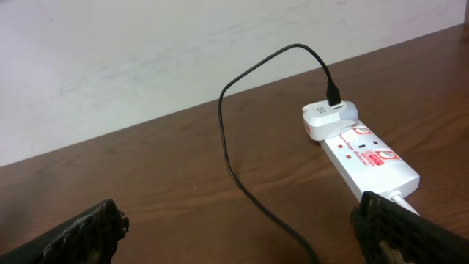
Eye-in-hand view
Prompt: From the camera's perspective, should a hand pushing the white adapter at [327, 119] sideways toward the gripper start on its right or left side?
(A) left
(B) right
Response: (B) right

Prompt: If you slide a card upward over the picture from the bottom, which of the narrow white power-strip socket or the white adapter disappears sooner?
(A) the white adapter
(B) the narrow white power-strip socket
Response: (B) the narrow white power-strip socket

